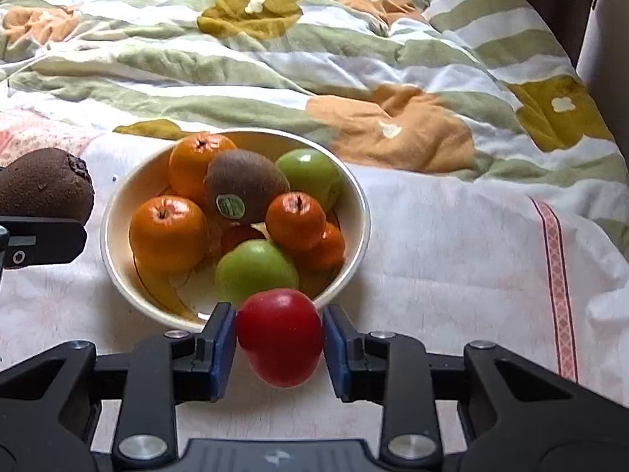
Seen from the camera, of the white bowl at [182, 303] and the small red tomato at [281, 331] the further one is the white bowl.
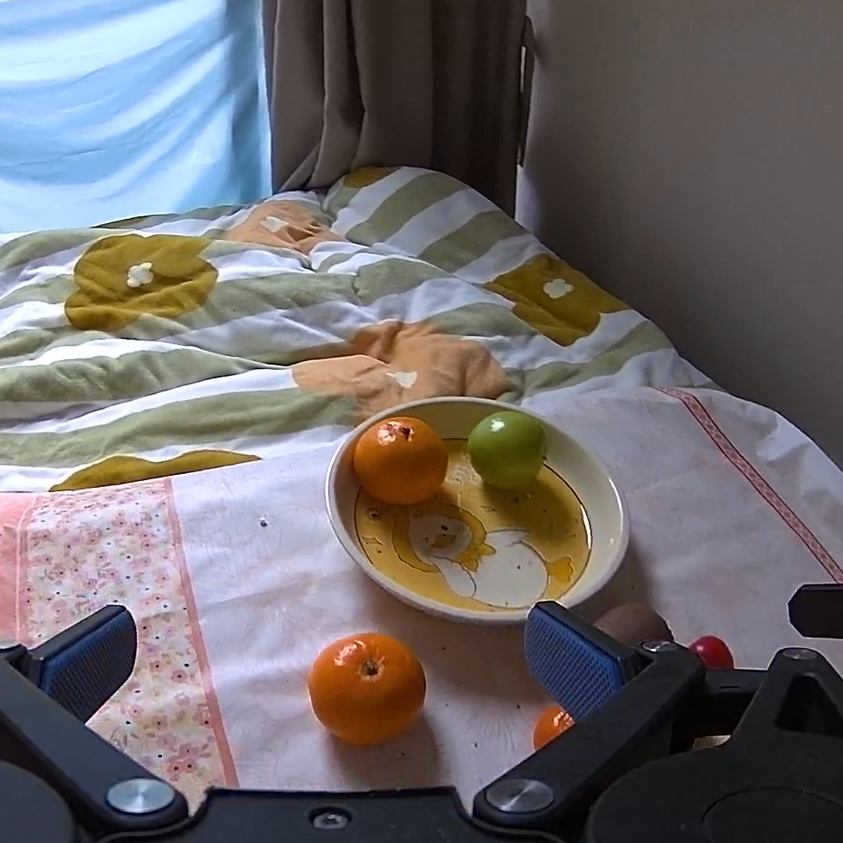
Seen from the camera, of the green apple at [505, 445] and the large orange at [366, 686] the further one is the green apple.
